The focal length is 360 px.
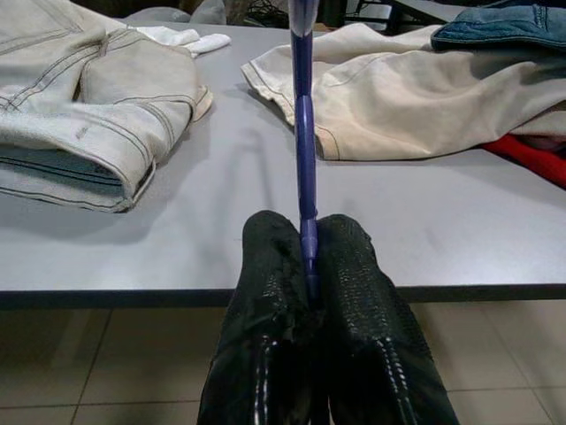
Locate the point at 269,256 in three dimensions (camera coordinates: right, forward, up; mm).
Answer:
(-3, 74, -9)

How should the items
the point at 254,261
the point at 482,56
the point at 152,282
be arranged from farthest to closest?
the point at 482,56 → the point at 152,282 → the point at 254,261

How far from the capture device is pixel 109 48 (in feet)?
1.045

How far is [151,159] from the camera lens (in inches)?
10.20

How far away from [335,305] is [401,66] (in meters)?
0.373

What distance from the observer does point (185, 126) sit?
312 mm

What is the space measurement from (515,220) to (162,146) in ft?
0.883

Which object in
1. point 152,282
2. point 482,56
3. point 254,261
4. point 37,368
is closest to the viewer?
point 254,261

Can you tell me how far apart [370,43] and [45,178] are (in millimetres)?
356

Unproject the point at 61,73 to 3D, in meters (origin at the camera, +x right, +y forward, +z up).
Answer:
(-0.178, 0.290, 0.111)

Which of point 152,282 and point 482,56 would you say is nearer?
point 152,282

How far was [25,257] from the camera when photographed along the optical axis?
0.195 metres

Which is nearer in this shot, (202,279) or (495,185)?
(202,279)

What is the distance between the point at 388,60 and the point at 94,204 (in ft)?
1.049

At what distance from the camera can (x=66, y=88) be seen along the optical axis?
0.278 meters

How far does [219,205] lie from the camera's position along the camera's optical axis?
24.6cm

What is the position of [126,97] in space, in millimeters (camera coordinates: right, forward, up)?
(-116, 268, 84)

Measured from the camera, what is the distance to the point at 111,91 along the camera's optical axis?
272 mm

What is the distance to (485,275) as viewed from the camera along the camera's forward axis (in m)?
0.218

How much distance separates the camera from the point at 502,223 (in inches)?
10.39

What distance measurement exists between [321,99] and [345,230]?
30.8 cm

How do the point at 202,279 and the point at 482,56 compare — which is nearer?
the point at 202,279

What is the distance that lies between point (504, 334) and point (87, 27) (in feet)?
3.868
